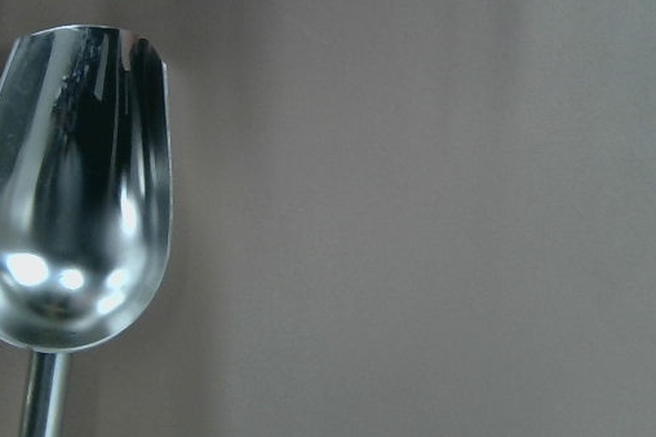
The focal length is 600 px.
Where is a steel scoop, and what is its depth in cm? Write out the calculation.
Location: (62, 204)
Opposite edges: (60, 27), (60, 424)
Size in pixels = 424 - 27 = 397 px
Physical size ≈ 18.1 cm
Depth = focal length * physical size / size in pixels = 600 * 18.1 / 397 = 27.4 cm
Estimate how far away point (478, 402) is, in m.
0.314
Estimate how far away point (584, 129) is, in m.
0.292
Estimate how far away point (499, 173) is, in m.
0.296
